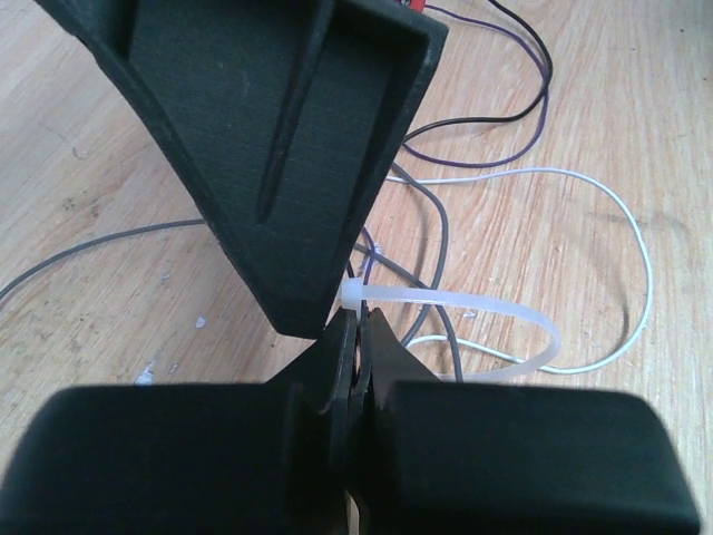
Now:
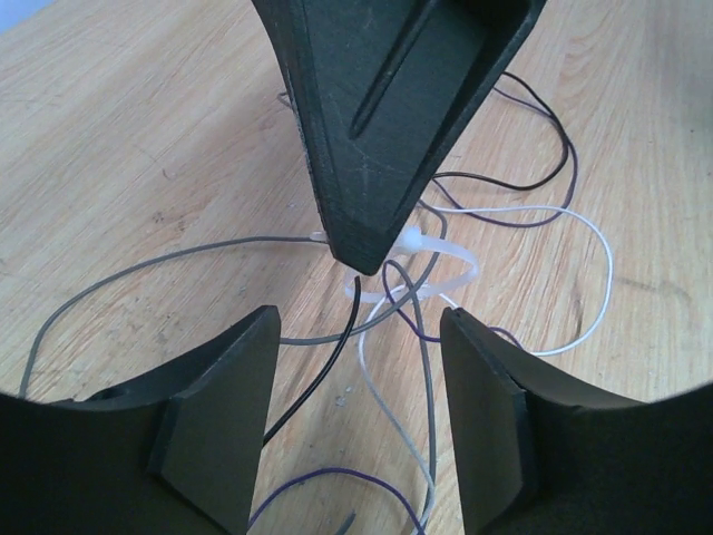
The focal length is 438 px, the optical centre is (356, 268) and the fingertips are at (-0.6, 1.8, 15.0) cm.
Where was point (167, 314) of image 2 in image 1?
[80, 317]
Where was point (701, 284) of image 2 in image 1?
[701, 212]
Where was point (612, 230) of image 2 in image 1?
[592, 158]
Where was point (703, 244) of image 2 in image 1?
[701, 164]
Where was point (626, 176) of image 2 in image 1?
[607, 93]
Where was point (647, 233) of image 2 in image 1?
[635, 158]
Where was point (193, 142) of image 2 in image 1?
[106, 112]
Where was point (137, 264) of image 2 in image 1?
[46, 261]
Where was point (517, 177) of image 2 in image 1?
[478, 109]
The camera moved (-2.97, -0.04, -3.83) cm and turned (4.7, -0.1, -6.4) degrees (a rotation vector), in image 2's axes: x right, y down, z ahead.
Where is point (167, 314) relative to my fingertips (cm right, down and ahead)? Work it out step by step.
Same point in image 1: (80, 317)
Lens distortion: small
With the camera's turn undone = (80, 317) rotated by (-4.7, 0.1, 6.4) degrees = (73, 322)
Parallax in x = 73 - 167 = -94 px
Pixels from centre = 73 - 356 = -283 px
Depth = (focal length * move right - pixels from centre * move ahead) / parallax = (438 * (-2.97) - (-283) * (-3.83)) / (-94) = (-1300.86 - 1083.89) / (-94) = -2384.75 / (-94) = 25.4 cm
Right of the camera = (x - centre x) * depth / focal length = (167 - 356) * 25.4 / 438 = -11.0 cm
Down from the camera = (y - centre y) * depth / focal length = (314 - 268) * 25.4 / 438 = 2.7 cm
Offset = (right, down, depth) - fingertips = (-11.0, 2.7, 25.4) - (-0.6, 1.8, 15.0) = (-10.4, 0.9, 10.4) cm
If I closed now, would that point be between the fingertips? no
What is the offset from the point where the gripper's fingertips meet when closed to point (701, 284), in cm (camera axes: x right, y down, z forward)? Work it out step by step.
Same point in image 1: (701, 212)
Lens distortion: small
With the camera's turn undone = (701, 212) rotated by (-4.7, 0.1, 6.4) degrees = (703, 287)
Parallax in y = 287 - 284 = 3 px, too small to triangulate
Estimated depth: about 23.6 cm
Right of the camera: about 18.9 cm
Down from the camera: about 0.9 cm
Offset = (right, down, depth) - fingertips = (18.9, 0.9, 23.6) - (-0.6, 1.8, 15.0) = (19.5, -0.9, 8.6) cm
If I closed now, would that point be between the fingertips? no
